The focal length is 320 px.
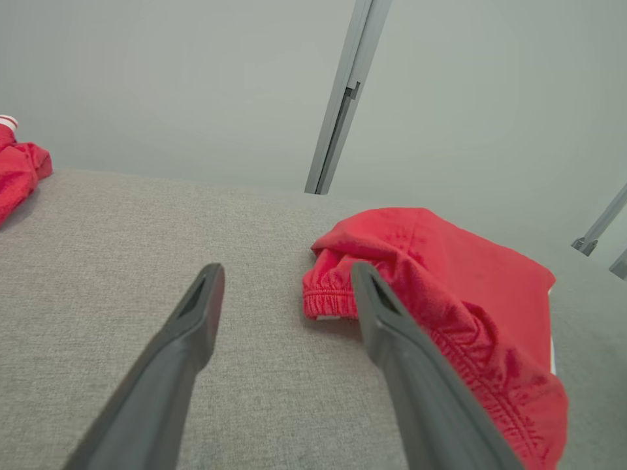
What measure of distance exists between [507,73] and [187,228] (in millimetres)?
774

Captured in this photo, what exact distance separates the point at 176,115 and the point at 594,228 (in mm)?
1277

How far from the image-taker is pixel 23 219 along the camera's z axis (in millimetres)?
246

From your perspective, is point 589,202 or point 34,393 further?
point 589,202

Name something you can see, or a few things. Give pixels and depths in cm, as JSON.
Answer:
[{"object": "garment", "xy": [452, 307], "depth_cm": 18.5}]

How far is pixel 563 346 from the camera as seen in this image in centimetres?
29.8

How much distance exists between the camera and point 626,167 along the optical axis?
955 mm

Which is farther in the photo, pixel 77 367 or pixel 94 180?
pixel 94 180

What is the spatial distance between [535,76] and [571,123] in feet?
0.633

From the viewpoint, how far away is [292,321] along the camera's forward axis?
0.761ft

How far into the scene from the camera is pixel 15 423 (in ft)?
0.446

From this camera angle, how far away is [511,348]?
0.572 feet

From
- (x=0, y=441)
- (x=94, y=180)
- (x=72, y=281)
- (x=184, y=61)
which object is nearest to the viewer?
(x=0, y=441)

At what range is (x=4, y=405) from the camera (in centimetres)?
14.0

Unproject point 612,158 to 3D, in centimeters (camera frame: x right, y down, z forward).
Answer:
(84.9, -21.8, 92.4)

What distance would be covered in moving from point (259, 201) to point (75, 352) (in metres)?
0.257

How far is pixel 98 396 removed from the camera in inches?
6.14

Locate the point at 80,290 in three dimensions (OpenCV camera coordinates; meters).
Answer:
(-0.153, 0.037, 0.202)
